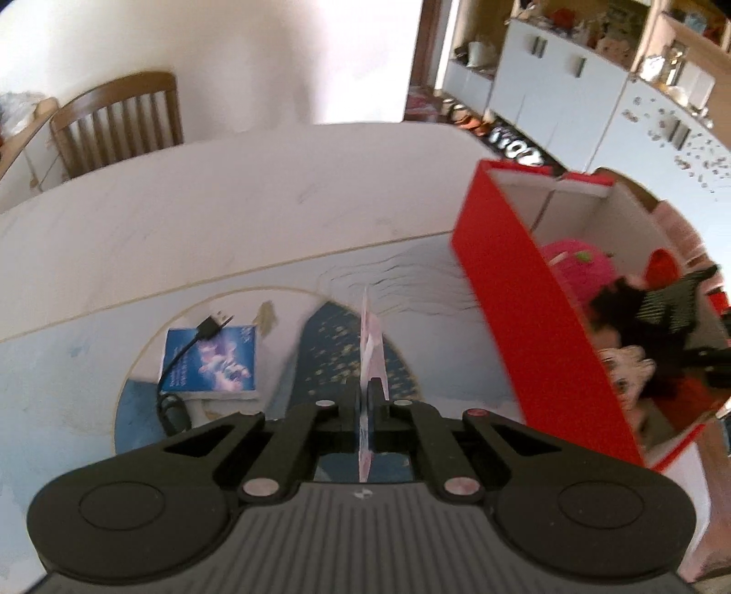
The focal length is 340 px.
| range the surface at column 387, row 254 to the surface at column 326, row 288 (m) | 0.07 |
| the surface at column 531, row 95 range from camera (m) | 1.76 |
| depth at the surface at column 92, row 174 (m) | 0.40 |
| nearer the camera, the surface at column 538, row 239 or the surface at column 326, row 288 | surface at column 326, row 288 |
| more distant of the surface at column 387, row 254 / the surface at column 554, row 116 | surface at column 554, row 116 |
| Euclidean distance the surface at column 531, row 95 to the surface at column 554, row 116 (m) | 0.25 |
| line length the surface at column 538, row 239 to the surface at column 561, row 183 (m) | 0.08 |
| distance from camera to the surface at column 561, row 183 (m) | 0.30 |
